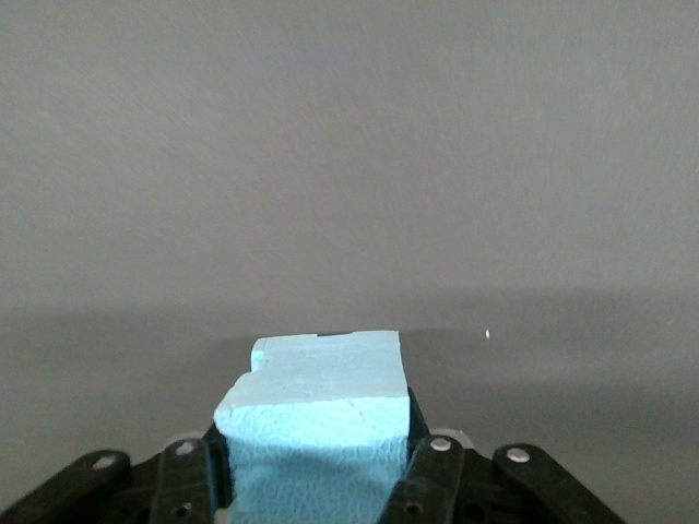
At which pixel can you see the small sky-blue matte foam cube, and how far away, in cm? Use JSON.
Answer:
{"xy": [317, 420], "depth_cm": 12.3}

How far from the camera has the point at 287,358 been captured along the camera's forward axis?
0.16 metres

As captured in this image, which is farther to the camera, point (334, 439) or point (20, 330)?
point (20, 330)

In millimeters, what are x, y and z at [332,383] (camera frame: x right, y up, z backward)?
(-6, -37, -135)

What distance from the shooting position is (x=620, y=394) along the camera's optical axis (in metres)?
0.23

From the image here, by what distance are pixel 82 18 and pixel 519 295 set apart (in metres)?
0.26

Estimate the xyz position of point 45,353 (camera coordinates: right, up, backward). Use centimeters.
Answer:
(-16.5, -4.6, -22.5)

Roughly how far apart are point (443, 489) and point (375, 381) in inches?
1.86

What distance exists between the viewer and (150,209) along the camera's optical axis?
0.22 m

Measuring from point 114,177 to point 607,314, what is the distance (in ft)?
0.87

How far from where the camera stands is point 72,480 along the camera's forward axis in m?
0.10

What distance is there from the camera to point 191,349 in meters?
0.22

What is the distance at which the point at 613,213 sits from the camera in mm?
213

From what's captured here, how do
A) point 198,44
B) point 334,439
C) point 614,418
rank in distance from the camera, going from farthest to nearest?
point 614,418, point 198,44, point 334,439

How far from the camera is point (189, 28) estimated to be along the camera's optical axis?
20.5 cm

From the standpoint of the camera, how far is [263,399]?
0.13 m

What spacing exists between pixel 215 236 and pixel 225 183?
0.03m

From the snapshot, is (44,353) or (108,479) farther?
(44,353)
